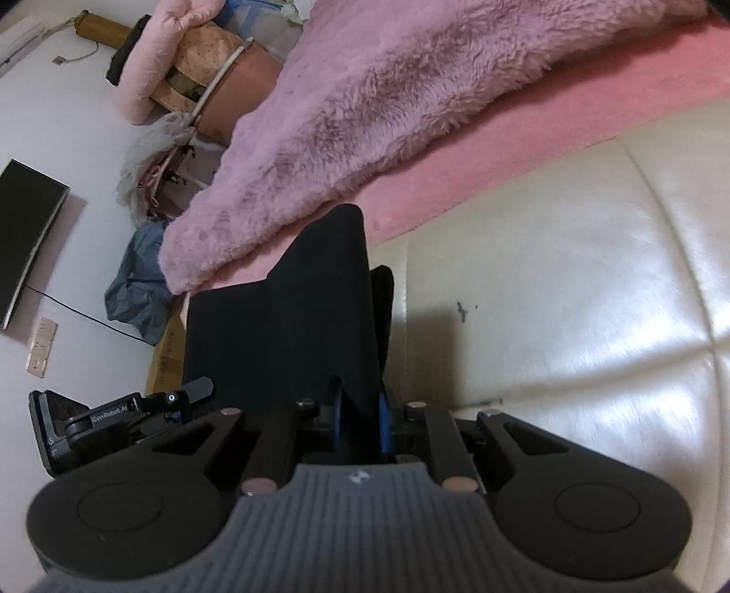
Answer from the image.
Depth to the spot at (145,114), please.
144.2 cm
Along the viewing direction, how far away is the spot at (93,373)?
109.1 cm
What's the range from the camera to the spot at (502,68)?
19.9 cm
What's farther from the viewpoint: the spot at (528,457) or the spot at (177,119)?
The spot at (177,119)
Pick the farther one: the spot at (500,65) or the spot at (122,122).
The spot at (122,122)
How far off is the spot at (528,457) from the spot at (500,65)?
26.7 cm
